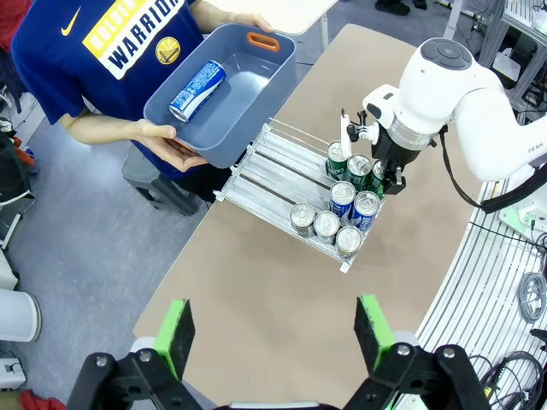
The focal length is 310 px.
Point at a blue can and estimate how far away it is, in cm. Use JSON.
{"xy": [343, 191], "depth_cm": 60.0}
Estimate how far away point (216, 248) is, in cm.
75.6
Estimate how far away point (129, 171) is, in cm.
144.1
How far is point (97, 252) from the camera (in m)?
1.775
